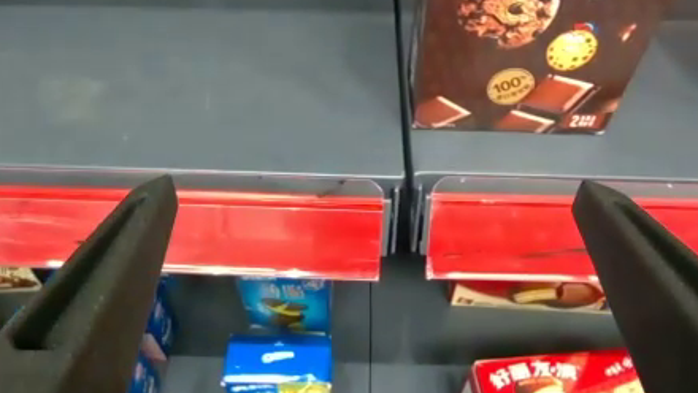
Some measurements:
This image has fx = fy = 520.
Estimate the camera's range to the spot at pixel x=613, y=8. 19.3 cm.
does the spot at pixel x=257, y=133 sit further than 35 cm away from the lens No.
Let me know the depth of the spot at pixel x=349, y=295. 61.0 cm.
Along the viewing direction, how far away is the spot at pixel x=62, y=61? 27.5 cm.
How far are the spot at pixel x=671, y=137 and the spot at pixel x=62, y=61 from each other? 30.4 cm.
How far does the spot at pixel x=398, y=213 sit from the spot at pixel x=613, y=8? 11.2 cm.
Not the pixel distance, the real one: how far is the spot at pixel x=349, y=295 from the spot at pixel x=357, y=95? 39.0 cm.
